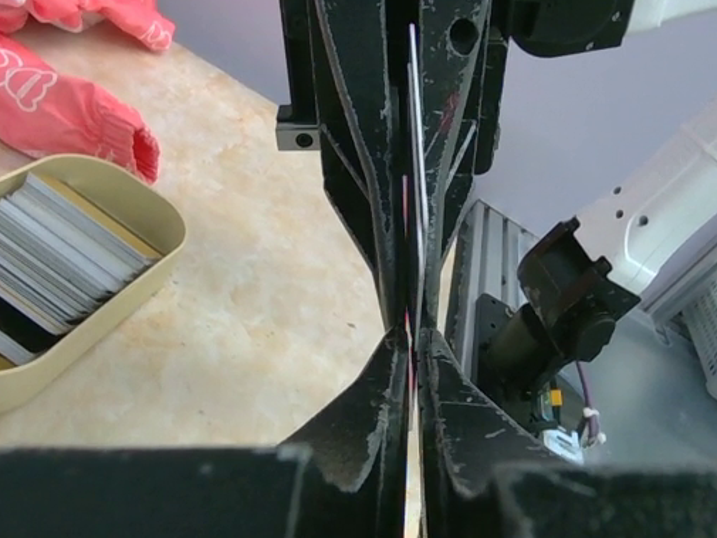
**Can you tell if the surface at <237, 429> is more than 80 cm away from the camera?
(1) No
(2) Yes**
(1)

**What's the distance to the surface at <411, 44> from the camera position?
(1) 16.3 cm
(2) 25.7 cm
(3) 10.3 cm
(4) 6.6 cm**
(1)

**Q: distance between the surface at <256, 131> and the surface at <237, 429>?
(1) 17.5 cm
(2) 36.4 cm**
(2)

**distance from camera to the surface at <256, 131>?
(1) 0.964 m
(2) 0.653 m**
(2)

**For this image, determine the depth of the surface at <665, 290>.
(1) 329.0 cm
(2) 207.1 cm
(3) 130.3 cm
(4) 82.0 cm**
(4)

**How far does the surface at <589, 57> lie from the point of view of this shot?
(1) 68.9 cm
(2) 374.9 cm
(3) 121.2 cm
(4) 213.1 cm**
(1)

